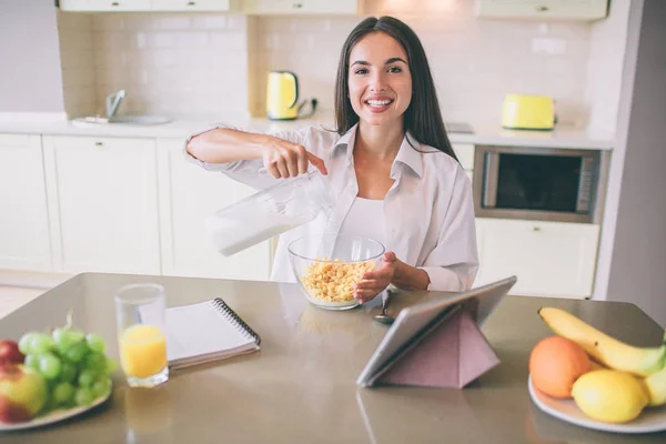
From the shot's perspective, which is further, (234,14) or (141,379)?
(234,14)

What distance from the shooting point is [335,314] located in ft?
3.91

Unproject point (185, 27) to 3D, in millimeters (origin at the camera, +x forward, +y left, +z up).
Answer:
(3570, 854, 1131)

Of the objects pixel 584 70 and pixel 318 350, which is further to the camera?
pixel 584 70

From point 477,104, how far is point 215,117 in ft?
5.00

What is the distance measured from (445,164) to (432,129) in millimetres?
119

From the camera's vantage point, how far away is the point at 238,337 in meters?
1.06

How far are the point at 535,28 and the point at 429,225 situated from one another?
89.2 inches

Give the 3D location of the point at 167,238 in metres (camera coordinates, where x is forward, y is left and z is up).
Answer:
(3.25, 0.88, -0.09)

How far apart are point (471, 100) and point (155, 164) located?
5.86 feet

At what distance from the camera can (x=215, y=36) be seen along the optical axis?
11.6ft

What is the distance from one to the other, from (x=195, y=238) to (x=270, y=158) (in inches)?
82.0

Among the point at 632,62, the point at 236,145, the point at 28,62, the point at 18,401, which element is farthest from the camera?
the point at 28,62

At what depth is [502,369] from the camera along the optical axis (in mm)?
1004

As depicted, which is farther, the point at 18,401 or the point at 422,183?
the point at 422,183

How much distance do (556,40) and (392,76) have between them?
2.23 metres

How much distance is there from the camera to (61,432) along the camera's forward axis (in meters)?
0.80

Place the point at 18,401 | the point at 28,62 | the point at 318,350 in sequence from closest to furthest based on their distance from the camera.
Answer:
1. the point at 18,401
2. the point at 318,350
3. the point at 28,62

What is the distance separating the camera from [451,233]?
1543mm

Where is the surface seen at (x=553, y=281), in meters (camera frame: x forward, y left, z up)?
(3.10, -1.11, -0.30)

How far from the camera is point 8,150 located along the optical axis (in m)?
3.24

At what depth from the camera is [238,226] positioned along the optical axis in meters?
1.21

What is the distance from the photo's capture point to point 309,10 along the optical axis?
10.5ft
